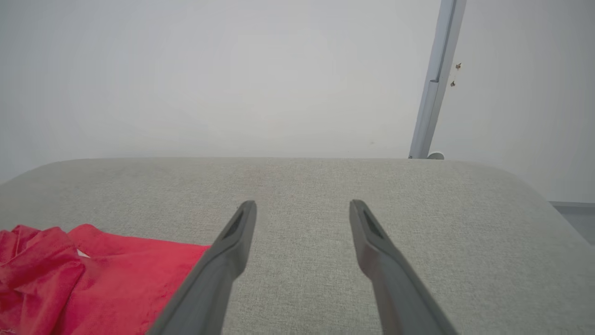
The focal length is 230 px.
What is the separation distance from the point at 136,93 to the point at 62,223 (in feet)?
1.231

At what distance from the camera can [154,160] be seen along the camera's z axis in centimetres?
48.4

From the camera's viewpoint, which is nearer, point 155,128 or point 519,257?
point 519,257

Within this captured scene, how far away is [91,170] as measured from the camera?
1.574 feet

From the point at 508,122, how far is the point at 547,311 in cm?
55.8

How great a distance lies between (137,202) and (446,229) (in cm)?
43.4

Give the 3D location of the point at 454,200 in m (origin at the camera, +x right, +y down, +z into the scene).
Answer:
(0.217, 0.047, 0.314)

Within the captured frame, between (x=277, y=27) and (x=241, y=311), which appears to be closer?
(x=241, y=311)

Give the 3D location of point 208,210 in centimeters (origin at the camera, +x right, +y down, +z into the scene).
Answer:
(-12.5, 6.1, 32.2)

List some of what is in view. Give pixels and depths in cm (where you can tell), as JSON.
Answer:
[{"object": "post", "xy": [435, 83], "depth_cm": 53.7}, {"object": "garment", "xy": [92, 279]}]

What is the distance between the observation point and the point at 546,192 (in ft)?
2.216

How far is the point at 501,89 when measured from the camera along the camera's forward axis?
1.744 ft

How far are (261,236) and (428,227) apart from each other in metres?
0.200

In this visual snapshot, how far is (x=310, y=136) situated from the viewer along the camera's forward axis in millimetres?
615

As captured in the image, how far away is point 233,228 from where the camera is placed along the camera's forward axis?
90 millimetres

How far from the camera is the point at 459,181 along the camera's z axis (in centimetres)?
35.5

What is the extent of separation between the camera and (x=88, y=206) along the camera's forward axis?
35.6cm

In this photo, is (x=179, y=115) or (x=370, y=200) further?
(x=179, y=115)
